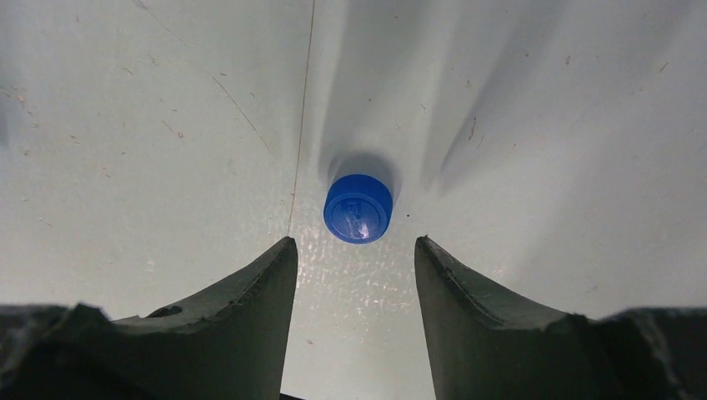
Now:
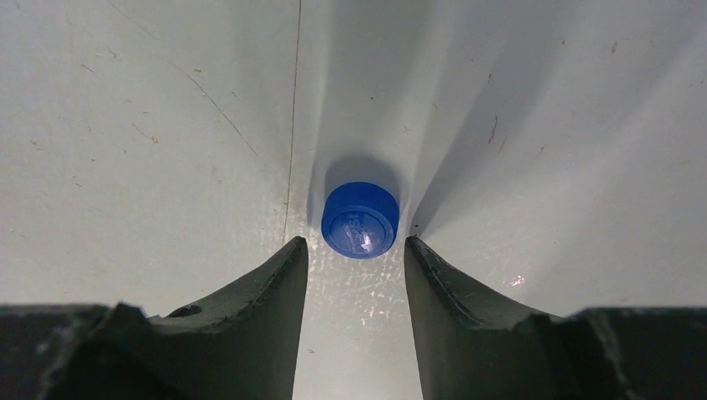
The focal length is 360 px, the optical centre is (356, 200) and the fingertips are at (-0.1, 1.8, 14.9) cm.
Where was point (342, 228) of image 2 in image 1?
[342, 213]
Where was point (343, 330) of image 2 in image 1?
[341, 320]
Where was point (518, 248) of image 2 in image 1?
[498, 238]
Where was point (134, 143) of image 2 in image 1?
[162, 138]
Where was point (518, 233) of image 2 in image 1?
[498, 223]
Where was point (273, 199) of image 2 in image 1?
[281, 190]
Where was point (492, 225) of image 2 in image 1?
[474, 215]
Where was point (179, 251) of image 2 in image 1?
[193, 240]
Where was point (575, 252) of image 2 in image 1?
[549, 242]
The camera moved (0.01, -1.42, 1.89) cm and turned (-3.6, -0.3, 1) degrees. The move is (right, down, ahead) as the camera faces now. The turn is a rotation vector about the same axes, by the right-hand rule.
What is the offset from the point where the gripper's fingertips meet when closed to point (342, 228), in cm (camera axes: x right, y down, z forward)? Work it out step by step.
In image 1: (342, 213)
Lens distortion: small
Corrected for the turn = (342, 213) rotated by (3.6, 0.3, -1) degrees = (344, 191)
Disparity in y = 191 - 228 = -37 px
Pixels from centre = 191 - 200 = -9 px
Depth = (focal length × move down - pixels from centre × move ahead) / disparity = (360 × (-1.42) - (-9) × 1.89) / (-37) = (-511.2 - (-17.01)) / (-37) = -494.19 / (-37) = 13.4 cm
Right of the camera = (x - centre x) × depth / focal length = (342 - 356) × 13.4 / 360 = -0.5 cm
Down from the camera = (y - centre y) × depth / focal length = (228 - 200) × 13.4 / 360 = 1.0 cm
Offset = (right, down, depth) - fingertips = (-0.5, 1.0, 13.4) - (-0.1, 1.8, 14.9) = (-0.4, -0.8, -1.5) cm
If I closed now, would that point be between the fingertips? maybe
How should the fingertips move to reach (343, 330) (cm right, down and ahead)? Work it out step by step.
In image 1: (341, 320)
Lens distortion: small
Corrected for the turn = (341, 320) rotated by (3.6, 0.3, -1) degrees = (345, 296)
Disparity in y = 296 - 330 = -34 px
Pixels from centre = 296 - 200 = 96 px
Depth = (focal length × move down - pixels from centre × move ahead) / disparity = (360 × (-1.42) - 96 × 1.89) / (-34) = (-511.2 - 181.44) / (-34) = -692.64 / (-34) = 20.4 cm
Right of the camera = (x - centre x) × depth / focal length = (343 - 356) × 20.4 / 360 = -0.7 cm
Down from the camera = (y - centre y) × depth / focal length = (330 - 200) × 20.4 / 360 = 7.4 cm
Offset = (right, down, depth) - fingertips = (-0.7, 7.4, 20.4) - (-0.1, 1.8, 14.9) = (-0.6, 5.6, 5.5) cm
If I closed now, would that point be between the fingertips? no
